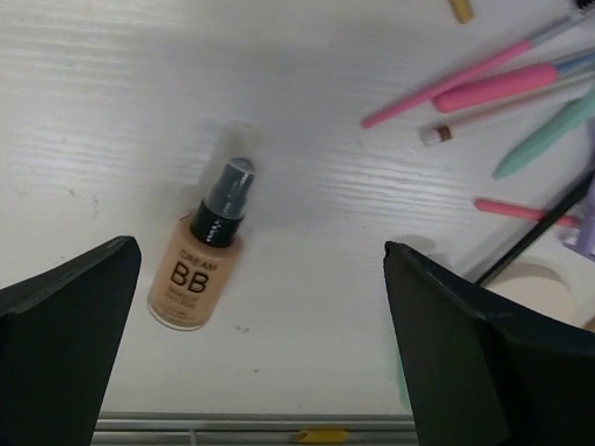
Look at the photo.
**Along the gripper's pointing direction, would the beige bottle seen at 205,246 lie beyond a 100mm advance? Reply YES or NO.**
NO

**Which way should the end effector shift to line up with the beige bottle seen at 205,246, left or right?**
left

